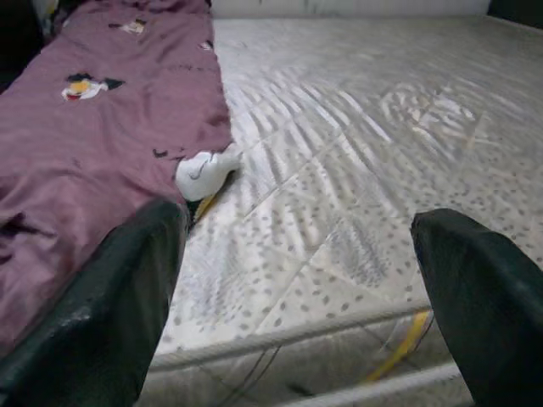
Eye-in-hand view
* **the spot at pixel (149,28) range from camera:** 1044 mm
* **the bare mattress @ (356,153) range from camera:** 551 mm
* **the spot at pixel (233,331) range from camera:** 300 mm
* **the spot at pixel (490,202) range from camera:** 454 mm
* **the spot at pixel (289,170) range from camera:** 509 mm
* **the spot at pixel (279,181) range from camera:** 486 mm
